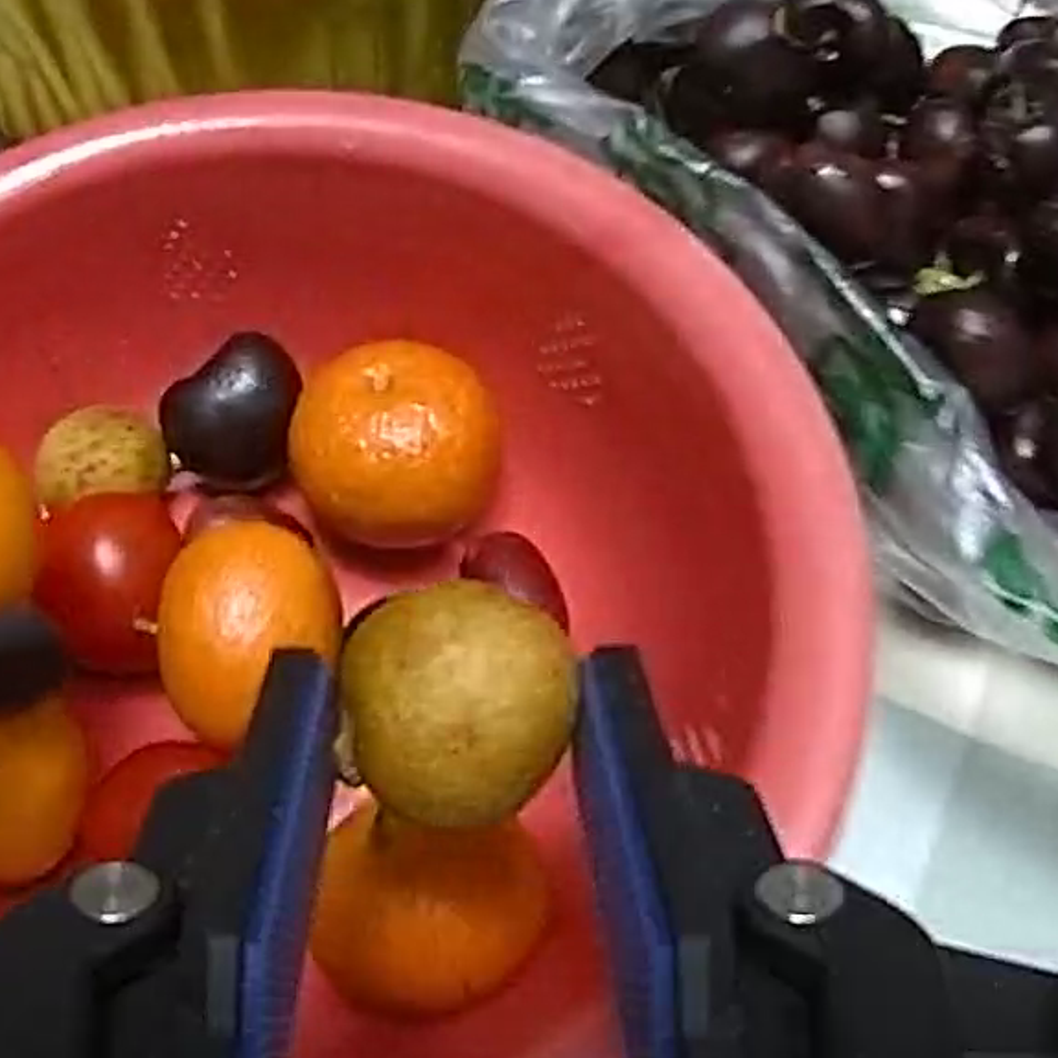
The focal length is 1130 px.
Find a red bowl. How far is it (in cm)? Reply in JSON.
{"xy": [676, 470], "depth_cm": 18.6}
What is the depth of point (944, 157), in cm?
25.3
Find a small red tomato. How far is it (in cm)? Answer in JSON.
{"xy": [102, 552], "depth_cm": 19.1}
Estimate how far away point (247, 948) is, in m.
0.079
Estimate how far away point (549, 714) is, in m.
0.115
